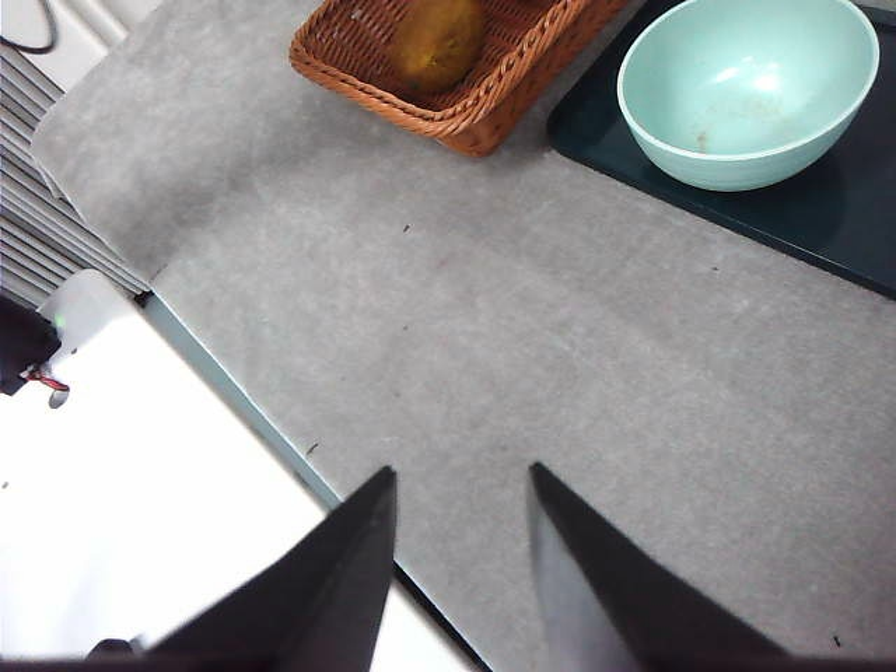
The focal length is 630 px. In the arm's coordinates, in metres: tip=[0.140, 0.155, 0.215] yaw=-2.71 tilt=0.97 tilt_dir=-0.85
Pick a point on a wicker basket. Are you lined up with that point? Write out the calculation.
Wicker basket: at (492, 105)
Spot straight below the gripper: (625, 614)
Error right in the picture ≈ -0.033 m
Error up in the picture ≈ 0.266 m
Picture right, in the arm's axes = (cos(yaw), sin(yaw)) = (cos(-2.71), sin(-2.71)) = (-0.908, -0.418)
Picture up, in the arm's axes = (-sin(yaw), cos(yaw)) = (0.418, -0.908)
Move = error right * picture right + error up * picture up = -0.033 * (-0.908, -0.418) + 0.266 * (0.418, -0.908) = (0.141, -0.228) m
Goal = tip + move = (0.140, 0.155) + (0.141, -0.228) = (0.281, -0.073) m
Distance to move = sqrt(0.141^2 + (-0.228)^2) = 0.268 m
Lined up (within 0.02 m)? 0.268 >= 0.02, so no
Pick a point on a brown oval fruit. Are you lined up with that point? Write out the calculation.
Brown oval fruit: at (437, 41)
Spot straight below the gripper: (625, 614)
Error right in the picture ≈ -0.069 m
Error up in the picture ≈ 0.343 m
Picture right, in the arm's axes = (cos(yaw), sin(yaw)) = (cos(-2.71), sin(-2.71)) = (-0.908, -0.418)
Picture up, in the arm's axes = (-sin(yaw), cos(yaw)) = (0.418, -0.908)
Move = error right * picture right + error up * picture up = -0.069 * (-0.908, -0.418) + 0.343 * (0.418, -0.908) = (0.206, -0.283) m
Goal = tip + move = (0.140, 0.155) + (0.206, -0.283) = (0.346, -0.128) m
Distance to move = sqrt(0.206^2 + (-0.283)^2) = 0.350 m
Lined up (within 0.02 m)? 0.350 >= 0.02, so no
